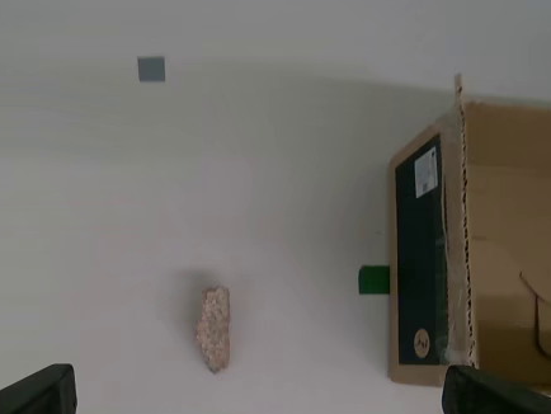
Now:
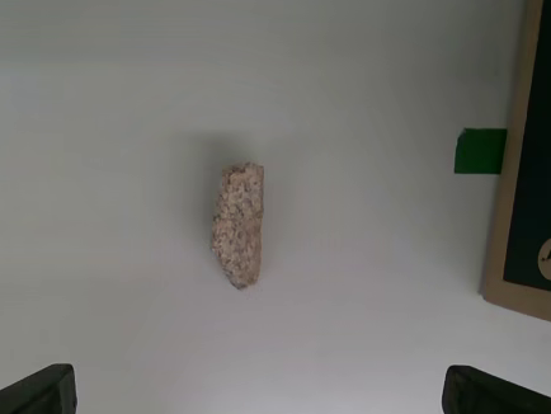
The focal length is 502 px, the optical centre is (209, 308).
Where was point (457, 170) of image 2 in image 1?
[361, 292]
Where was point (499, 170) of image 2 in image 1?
[389, 291]
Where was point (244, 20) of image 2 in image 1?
[214, 202]
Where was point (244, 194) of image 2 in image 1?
[216, 305]
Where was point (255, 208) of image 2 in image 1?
[224, 315]
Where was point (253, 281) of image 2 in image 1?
[224, 366]
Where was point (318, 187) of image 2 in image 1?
[267, 304]
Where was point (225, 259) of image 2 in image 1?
[204, 348]
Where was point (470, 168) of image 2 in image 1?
[370, 290]
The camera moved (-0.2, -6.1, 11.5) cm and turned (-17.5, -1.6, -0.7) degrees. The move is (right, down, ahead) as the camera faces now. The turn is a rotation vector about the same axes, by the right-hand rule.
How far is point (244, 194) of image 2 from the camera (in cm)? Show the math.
Same point in image 1: (216, 305)
Lens distortion: small
Corrected for the turn = (216, 305) rotated by (17.5, 1.6, 0.7) degrees = (232, 147)
Disparity in y = 147 - 194 = -47 px
Pixels from centre = 147 - 308 = -161 px
Depth = (focal length * move down - pixels from centre * move ahead) / disparity = (502 * (-6.1) - (-161) * 11.5) / (-47) = (-3062.2 - (-1851.5)) / (-47) = -1210.7 / (-47) = 25.8 cm
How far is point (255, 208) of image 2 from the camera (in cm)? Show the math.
Same point in image 1: (224, 315)
Lens distortion: small
Corrected for the turn = (224, 315) rotated by (17.5, 1.6, 0.7) degrees = (240, 158)
Disparity in y = 158 - 208 = -50 px
Pixels from centre = 158 - 308 = -150 px
Depth = (focal length * move down - pixels from centre * move ahead) / disparity = (502 * (-6.1) - (-150) * 11.5) / (-50) = (-3062.2 - (-1725)) / (-50) = -1337.2 / (-50) = 26.7 cm
